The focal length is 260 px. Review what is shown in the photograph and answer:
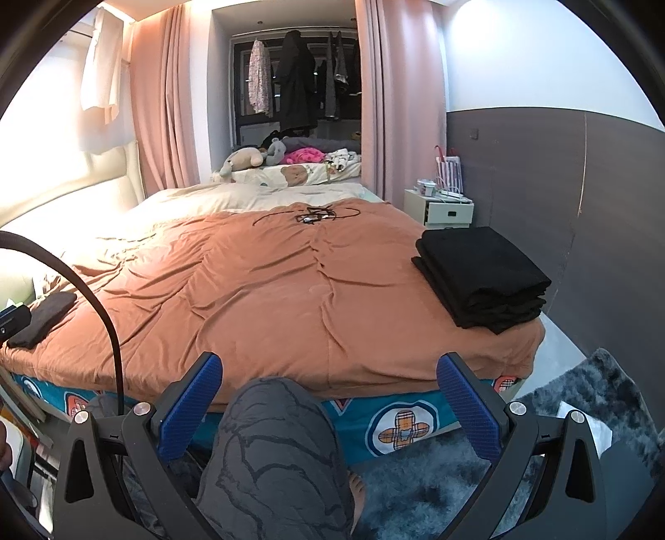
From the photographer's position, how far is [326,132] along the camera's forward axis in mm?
1930

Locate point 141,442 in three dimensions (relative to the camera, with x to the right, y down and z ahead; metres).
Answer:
(-0.057, 0.048, 0.056)

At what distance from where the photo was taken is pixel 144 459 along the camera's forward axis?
0.164 ft

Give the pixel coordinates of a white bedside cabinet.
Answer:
(441, 208)

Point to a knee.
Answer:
(279, 420)

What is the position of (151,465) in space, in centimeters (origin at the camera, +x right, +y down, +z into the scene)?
(-4.9, 5.0, 4.9)

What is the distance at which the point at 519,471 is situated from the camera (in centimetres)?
4.4

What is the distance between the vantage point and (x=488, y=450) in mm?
66

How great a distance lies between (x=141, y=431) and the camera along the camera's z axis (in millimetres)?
60

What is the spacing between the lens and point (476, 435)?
0.249 ft

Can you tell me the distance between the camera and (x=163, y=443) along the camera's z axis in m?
0.063

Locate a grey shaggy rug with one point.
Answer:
(582, 395)

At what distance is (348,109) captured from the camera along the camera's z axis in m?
1.825
